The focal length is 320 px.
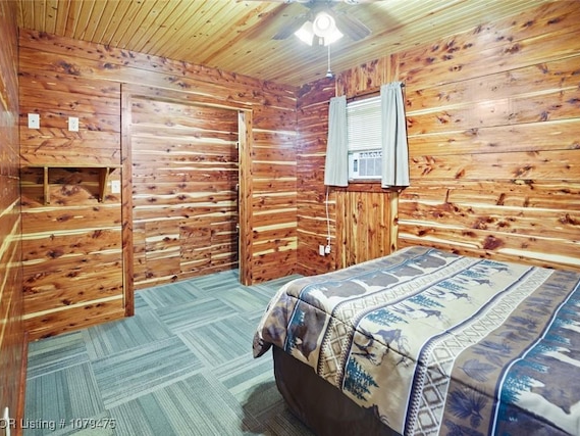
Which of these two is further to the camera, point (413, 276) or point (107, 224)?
point (107, 224)

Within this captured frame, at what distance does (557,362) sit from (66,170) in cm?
335

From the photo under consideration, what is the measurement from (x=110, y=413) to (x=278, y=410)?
96cm

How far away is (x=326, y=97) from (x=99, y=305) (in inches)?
129

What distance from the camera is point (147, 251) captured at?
3985mm

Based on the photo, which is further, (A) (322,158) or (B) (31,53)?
(A) (322,158)

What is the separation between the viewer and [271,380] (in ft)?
6.95

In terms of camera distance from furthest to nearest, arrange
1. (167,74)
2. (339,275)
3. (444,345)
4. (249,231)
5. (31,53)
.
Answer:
(249,231) → (167,74) → (31,53) → (339,275) → (444,345)

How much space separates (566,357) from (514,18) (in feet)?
7.97

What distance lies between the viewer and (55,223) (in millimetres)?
2649

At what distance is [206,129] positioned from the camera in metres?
4.34

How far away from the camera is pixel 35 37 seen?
2478 mm

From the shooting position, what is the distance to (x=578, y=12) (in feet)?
7.03

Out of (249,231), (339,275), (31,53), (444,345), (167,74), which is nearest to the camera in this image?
(444,345)

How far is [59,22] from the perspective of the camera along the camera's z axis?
93.9 inches

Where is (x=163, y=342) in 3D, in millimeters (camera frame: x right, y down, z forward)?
(-1039, 1020, 2588)

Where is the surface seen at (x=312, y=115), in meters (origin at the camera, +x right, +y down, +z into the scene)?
(0.28, -1.29, 4.03)

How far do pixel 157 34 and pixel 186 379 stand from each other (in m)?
2.67

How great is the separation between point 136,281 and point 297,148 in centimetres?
265

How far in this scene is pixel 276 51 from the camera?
300cm

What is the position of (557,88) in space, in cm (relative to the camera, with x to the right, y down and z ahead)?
(183, -89, 222)

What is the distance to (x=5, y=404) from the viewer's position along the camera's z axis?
47.1 inches

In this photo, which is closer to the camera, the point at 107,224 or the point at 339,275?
the point at 339,275
